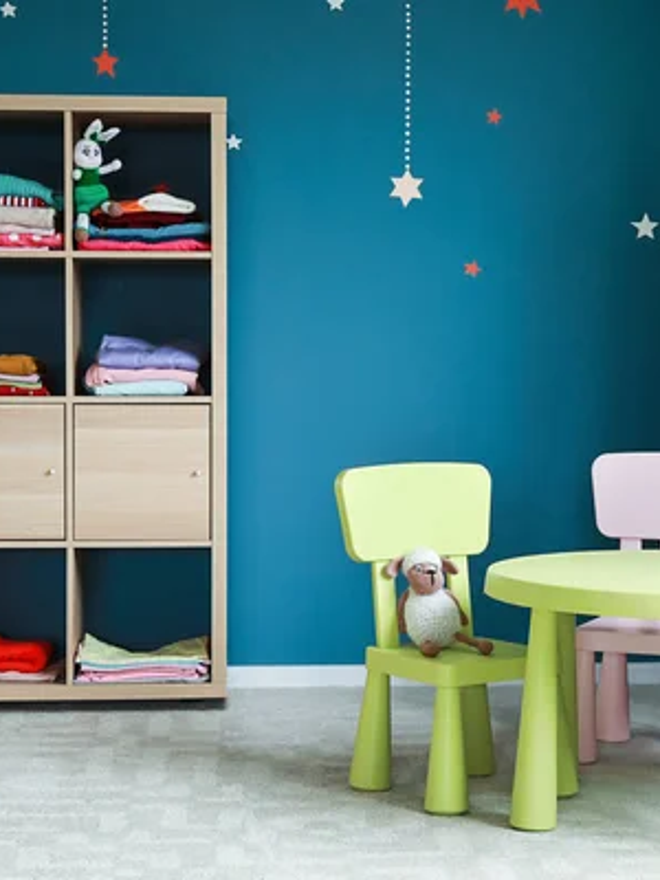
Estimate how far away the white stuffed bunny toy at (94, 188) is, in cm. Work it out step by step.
Edge pixels: (94, 119), (88, 239)
Physical size: about 32.4 cm
Apparent size = sqrt((94 - 88)^2 + (239 - 119)^2) = 120 px
Focal length: about 1580 px
Depth = focal length * physical size / apparent size = 1580 * 32.4 / 120 = 426.6 cm
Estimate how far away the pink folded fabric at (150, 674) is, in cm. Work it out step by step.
Edge pixels: (76, 674), (208, 674)
Physical size: about 36.3 cm
Apparent size = 208 - 76 = 132 px
Depth = focal length * physical size / apparent size = 1580 * 36.3 / 132 = 434.5 cm
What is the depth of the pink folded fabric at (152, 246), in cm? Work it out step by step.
Edge pixels: (77, 245), (210, 245)
Physical size: about 35.9 cm
Apparent size = 210 - 77 = 133 px
Depth = focal length * physical size / apparent size = 1580 * 35.9 / 133 = 426.5 cm
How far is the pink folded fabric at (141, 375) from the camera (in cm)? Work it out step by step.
Edge pixels: (84, 377), (199, 384)
Physical size: about 31.0 cm
Apparent size = sqrt((199 - 84)^2 + (384 - 377)^2) = 115 px
Depth = focal length * physical size / apparent size = 1580 * 31.0 / 115 = 425.9 cm
